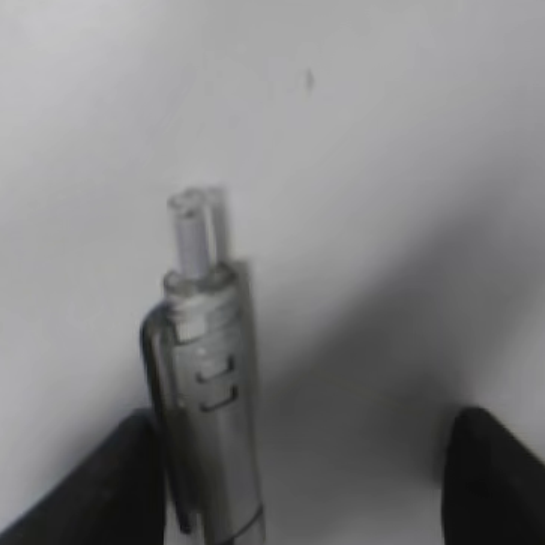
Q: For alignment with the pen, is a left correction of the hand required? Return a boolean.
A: True
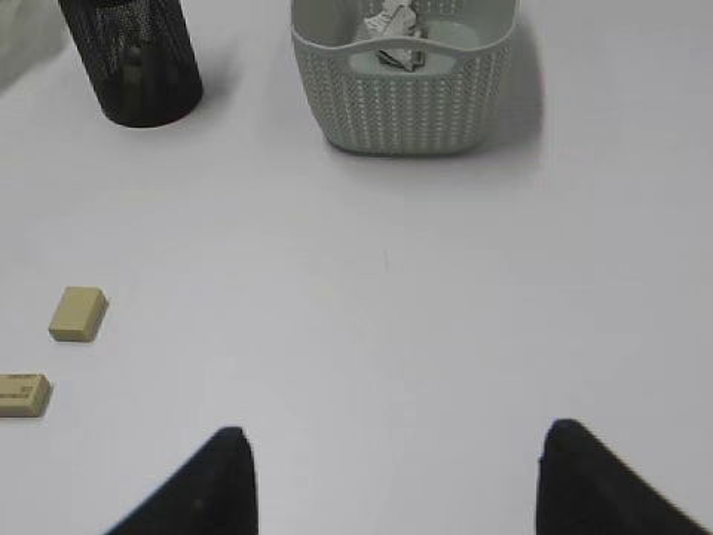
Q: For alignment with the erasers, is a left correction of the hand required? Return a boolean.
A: True
